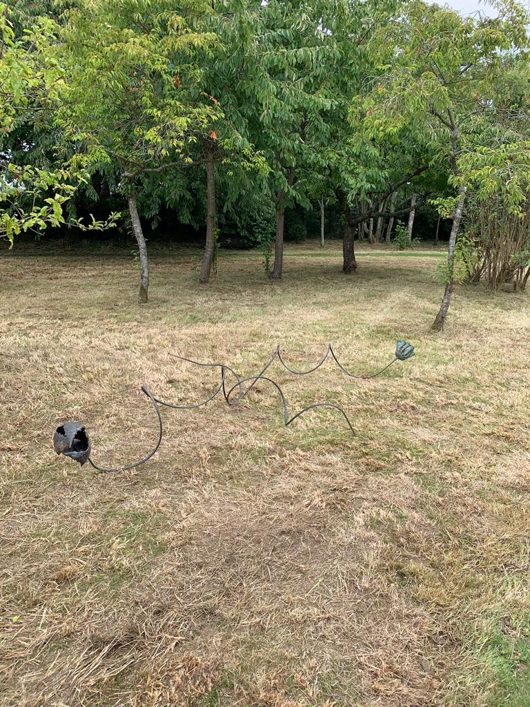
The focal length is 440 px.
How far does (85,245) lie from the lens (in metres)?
15.1

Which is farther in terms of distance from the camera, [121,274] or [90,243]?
[90,243]

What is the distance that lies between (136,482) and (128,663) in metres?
1.17

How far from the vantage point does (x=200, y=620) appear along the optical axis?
1.75 meters

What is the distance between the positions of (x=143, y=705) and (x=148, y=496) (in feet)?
3.87

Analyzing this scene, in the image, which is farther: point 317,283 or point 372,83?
point 317,283

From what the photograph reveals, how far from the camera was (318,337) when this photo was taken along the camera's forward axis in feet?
18.8

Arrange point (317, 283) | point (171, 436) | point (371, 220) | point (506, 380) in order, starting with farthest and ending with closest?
point (371, 220) > point (317, 283) > point (506, 380) > point (171, 436)

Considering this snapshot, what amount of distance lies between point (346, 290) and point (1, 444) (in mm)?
7631

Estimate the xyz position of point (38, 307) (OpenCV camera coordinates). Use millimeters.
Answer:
(-3662, -744, 7070)

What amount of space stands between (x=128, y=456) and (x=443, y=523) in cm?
197

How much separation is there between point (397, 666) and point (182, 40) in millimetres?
6937

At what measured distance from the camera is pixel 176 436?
3.20m

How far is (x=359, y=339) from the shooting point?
224 inches

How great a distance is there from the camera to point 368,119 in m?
5.35

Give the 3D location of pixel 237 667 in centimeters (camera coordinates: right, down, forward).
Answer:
(-10, 112, 155)

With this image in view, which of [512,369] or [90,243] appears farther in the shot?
[90,243]

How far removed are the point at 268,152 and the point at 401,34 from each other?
3384 mm

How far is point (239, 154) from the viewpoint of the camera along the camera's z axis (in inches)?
301

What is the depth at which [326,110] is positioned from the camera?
8.69 m

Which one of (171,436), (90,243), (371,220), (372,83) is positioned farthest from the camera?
(371,220)

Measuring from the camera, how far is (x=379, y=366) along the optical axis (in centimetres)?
469

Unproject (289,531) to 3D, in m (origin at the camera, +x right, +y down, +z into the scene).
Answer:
(0.13, 0.92, 2.26)
